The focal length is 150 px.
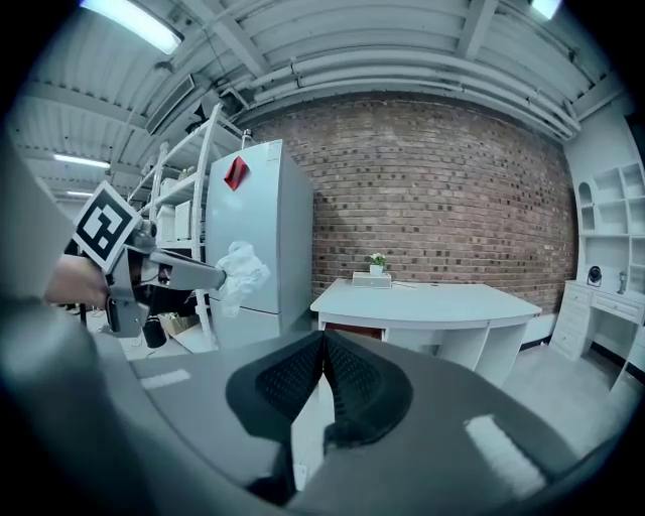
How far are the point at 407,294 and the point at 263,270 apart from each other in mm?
832

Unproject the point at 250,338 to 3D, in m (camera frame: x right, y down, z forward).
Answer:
(-0.406, 0.446, 0.724)

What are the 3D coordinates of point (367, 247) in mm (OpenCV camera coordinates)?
(322, -71, 1122)

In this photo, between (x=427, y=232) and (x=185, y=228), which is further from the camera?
(x=427, y=232)

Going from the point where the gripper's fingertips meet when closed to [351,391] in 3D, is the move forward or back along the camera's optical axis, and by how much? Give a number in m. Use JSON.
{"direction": "back", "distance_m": 0.035}

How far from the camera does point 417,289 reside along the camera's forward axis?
867 mm

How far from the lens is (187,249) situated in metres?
0.765

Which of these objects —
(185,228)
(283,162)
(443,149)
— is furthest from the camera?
(443,149)

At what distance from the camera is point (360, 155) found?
42.32 inches

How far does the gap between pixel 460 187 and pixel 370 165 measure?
0.738m

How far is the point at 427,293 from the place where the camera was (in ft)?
2.568

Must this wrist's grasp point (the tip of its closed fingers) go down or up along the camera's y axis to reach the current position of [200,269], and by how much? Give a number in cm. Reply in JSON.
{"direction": "up", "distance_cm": 3.8}

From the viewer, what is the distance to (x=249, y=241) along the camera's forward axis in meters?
0.667

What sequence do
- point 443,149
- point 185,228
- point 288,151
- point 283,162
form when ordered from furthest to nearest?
point 288,151 > point 443,149 > point 185,228 > point 283,162

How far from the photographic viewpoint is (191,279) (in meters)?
0.142

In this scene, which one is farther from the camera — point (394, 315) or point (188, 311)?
point (188, 311)

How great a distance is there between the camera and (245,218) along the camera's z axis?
664 mm

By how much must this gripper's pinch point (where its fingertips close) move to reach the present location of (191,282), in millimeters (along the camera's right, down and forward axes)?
(-147, -23, 36)

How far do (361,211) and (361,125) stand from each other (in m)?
0.781

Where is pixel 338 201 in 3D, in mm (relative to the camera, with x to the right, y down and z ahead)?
(105, -440, 1153)

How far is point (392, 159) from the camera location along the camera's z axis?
3.324 feet

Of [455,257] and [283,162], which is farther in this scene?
[455,257]

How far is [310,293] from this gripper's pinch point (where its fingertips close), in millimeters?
1117

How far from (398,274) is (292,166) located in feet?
3.330

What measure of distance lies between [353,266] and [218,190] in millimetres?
1032

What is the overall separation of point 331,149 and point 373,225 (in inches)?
29.18

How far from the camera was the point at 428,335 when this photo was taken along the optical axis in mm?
916
